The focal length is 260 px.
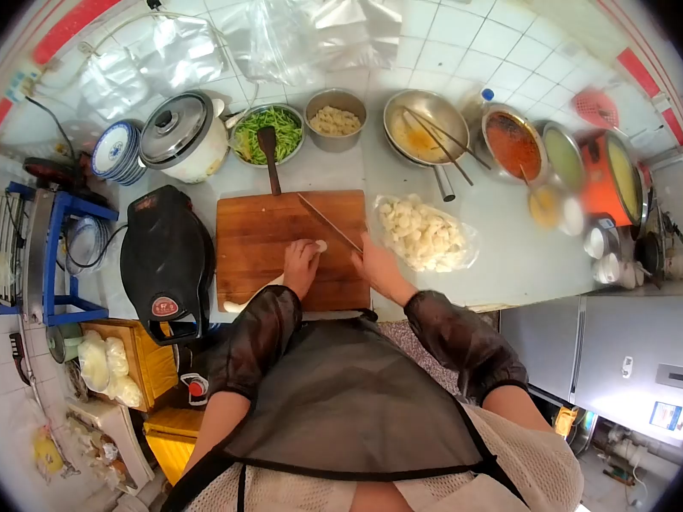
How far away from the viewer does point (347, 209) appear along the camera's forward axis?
0.643 metres

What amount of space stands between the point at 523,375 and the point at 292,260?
0.486m

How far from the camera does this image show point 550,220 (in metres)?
0.677

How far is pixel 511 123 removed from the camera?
2.023ft

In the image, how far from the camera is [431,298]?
414 mm

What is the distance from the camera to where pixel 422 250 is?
24.67 inches

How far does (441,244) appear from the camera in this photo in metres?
0.643

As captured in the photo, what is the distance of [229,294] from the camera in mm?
616

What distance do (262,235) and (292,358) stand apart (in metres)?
0.360

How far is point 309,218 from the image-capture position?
63.5 cm

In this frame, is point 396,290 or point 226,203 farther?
point 226,203

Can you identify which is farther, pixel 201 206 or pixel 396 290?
pixel 201 206

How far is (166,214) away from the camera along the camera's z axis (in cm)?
52.9

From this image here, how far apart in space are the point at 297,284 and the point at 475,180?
0.599 m

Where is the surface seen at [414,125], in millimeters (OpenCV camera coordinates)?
(211, -376, 667)

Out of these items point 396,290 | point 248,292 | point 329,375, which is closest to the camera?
point 329,375

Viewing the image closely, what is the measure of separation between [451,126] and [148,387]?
1.300m

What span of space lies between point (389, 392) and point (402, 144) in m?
0.611

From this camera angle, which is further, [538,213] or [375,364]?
[538,213]

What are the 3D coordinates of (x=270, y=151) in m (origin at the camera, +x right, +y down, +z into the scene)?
(-0.181, -0.269, 0.617)

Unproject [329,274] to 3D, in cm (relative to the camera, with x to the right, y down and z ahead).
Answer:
(-2.7, 4.5, 62.7)

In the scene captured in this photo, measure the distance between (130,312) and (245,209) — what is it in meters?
0.512

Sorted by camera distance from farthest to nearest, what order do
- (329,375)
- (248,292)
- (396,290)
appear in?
(248,292), (396,290), (329,375)
